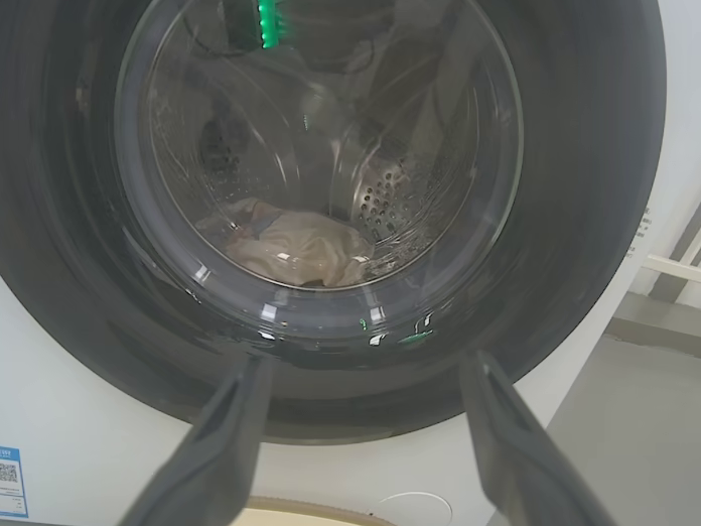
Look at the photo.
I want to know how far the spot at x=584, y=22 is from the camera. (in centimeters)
30.8 cm.
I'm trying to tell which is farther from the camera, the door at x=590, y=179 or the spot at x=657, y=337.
The spot at x=657, y=337.
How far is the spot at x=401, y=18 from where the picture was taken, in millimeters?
342 mm.
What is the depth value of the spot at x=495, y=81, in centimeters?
34.8 cm.
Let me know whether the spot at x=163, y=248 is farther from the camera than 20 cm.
Yes.
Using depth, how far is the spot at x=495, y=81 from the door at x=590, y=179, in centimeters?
9.8 cm.
